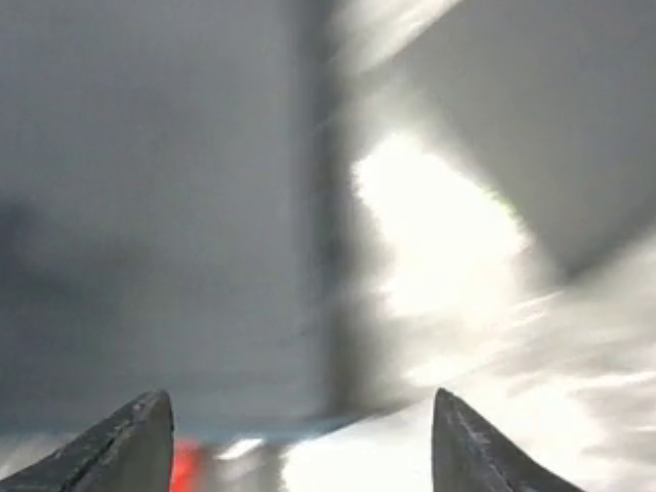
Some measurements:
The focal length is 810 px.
Not the pixel distance, the real one: how far is the point at column 162, row 99 from the point at column 123, row 205 in cm?
4
Not the pixel distance, the real one: how far is the point at column 583, row 23 from the point at column 466, row 286 in cm?
10
Not the pixel distance, the real one: how far is the point at column 399, row 154 from the point at column 473, row 7 in cm?
6
